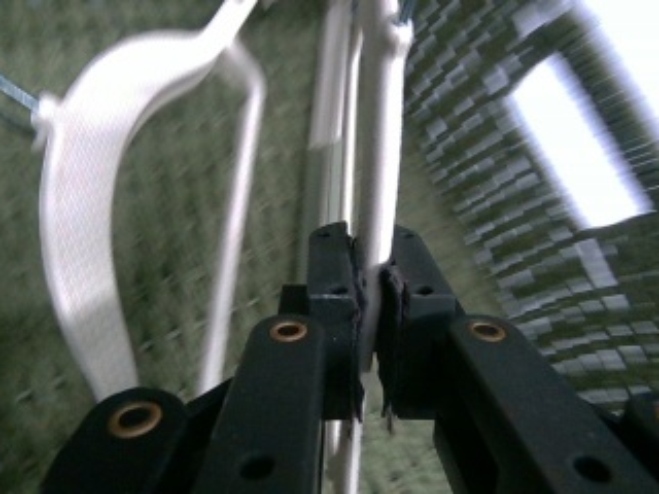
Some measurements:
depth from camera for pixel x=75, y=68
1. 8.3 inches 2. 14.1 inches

1

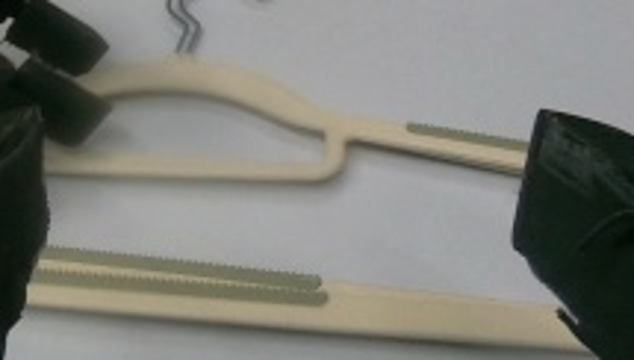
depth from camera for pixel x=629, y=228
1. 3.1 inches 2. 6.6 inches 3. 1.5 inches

1

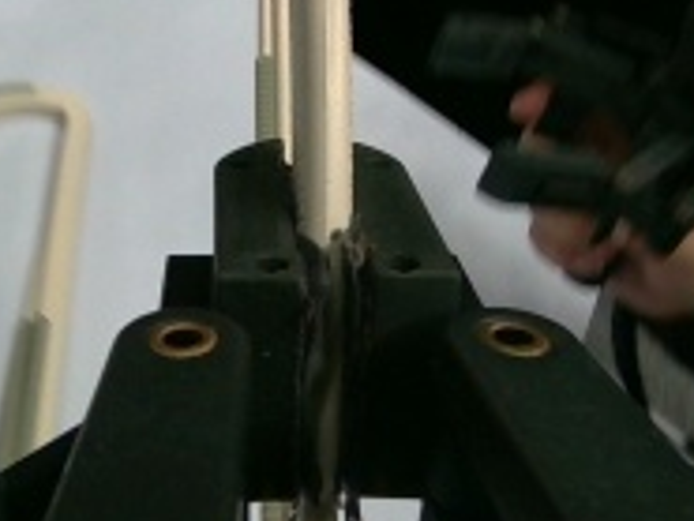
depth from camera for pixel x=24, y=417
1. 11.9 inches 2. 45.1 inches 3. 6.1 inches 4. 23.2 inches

1

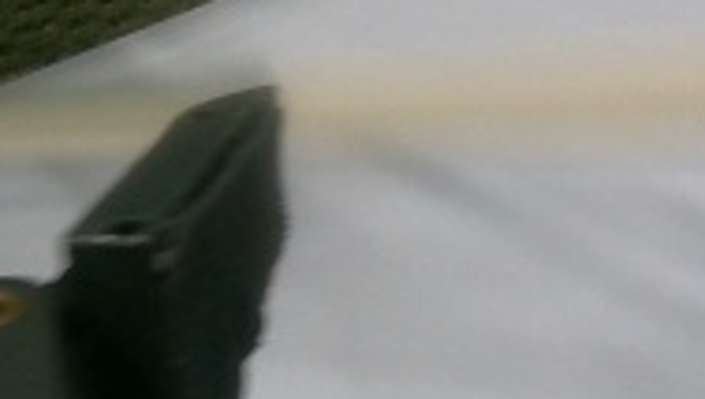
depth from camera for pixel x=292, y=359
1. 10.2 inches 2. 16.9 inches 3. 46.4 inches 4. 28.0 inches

1

